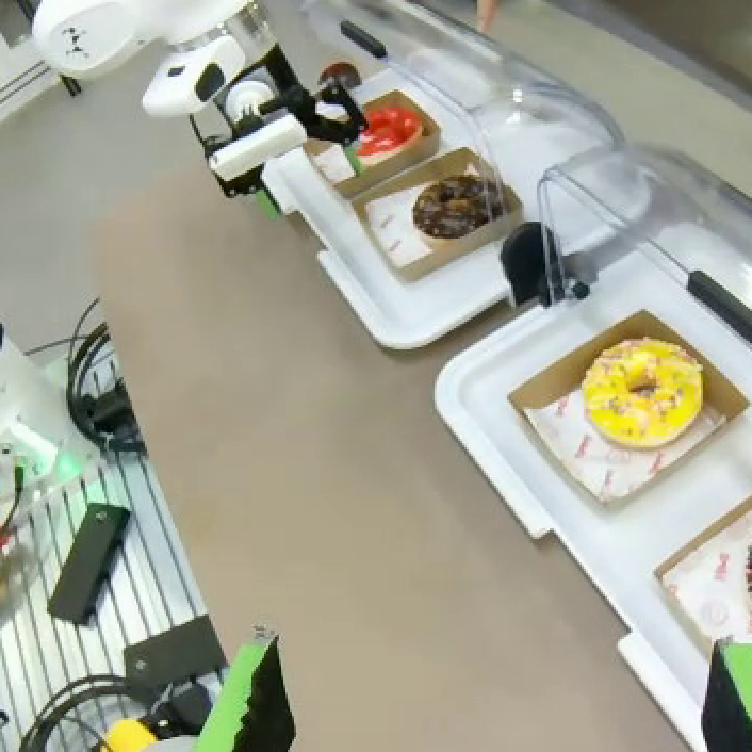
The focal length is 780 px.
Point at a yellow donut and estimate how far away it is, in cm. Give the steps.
Location: (642, 388)
Opposite edges: (582, 394), (701, 394)
Size in pixels = 701 - 582 = 119 px
True size ≈ 9.3 cm
Depth = focal length · true size / size in pixels = 780 · 9.3 / 119 = 61.0 cm
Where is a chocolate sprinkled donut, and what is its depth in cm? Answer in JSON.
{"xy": [452, 207], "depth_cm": 75.6}
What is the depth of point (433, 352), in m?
0.695
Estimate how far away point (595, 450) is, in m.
0.589
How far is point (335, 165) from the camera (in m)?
0.876
